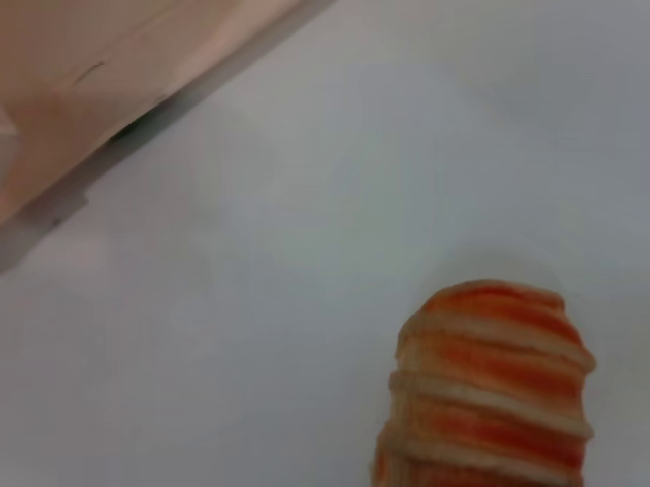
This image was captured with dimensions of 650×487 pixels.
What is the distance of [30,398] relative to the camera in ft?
0.72

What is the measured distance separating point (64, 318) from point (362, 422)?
116 millimetres

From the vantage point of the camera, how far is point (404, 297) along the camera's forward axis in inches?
8.92

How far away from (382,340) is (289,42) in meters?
0.13

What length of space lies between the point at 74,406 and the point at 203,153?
0.10 metres

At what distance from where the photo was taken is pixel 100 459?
8.44 inches

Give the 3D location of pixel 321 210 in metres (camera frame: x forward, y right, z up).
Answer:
(0.237, -0.004, 0.013)

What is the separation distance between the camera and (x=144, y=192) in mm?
241

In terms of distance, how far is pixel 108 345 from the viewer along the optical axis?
0.740 feet

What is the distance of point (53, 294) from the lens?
0.23m

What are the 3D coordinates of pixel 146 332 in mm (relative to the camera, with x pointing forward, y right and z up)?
(226, -68, -32)

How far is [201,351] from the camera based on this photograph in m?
0.22

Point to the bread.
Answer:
[489, 386]

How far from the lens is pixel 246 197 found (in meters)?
0.24

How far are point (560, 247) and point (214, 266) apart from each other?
129 mm
